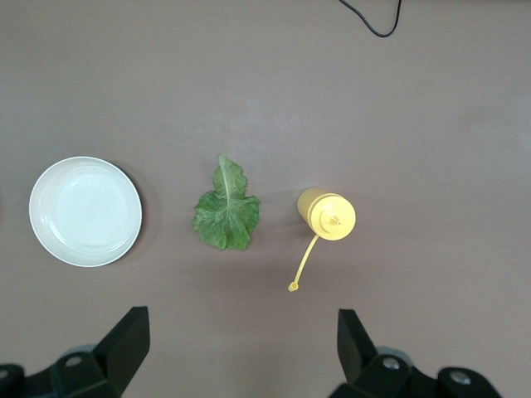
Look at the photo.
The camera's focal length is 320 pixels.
Using only one horizontal arrow key, which one, right or left, walks a crosshair from the yellow squeeze bottle at 329,215 onto the green lettuce leaf?

Left

After turning the printed photo 360 degrees, which side of the green lettuce leaf is the yellow squeeze bottle at 329,215 on, left or right?

Right

